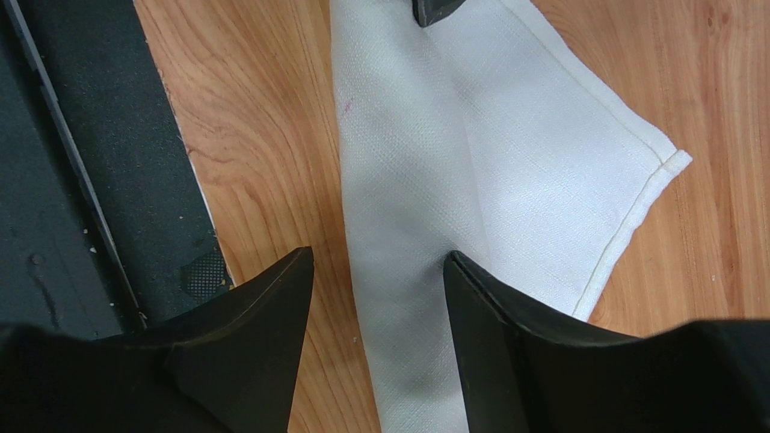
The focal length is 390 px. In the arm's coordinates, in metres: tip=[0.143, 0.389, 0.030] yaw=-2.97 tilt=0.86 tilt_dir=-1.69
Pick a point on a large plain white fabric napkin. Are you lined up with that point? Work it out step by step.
Large plain white fabric napkin: at (506, 167)
Where the gripper would land, going straight down: (369, 254)
Error right in the image: about 0.066 m
Error up in the image: about 0.037 m
Image right, in the arm's axes = (cos(yaw), sin(yaw)) = (cos(-2.97), sin(-2.97)) = (-0.985, -0.171)
Image up, in the arm's axes = (-sin(yaw), cos(yaw)) = (0.171, -0.985)
Move = error right * image right + error up * image up = 0.066 * (-0.985, -0.171) + 0.037 * (0.171, -0.985) = (-0.059, -0.048) m
New position = tip + move = (0.143, 0.389) + (-0.059, -0.048) = (0.084, 0.341) m
Distance to move = sqrt((-0.059)^2 + (-0.048)^2) = 0.076 m
Lined up (within 0.02 m)? 0.076 >= 0.02, so no
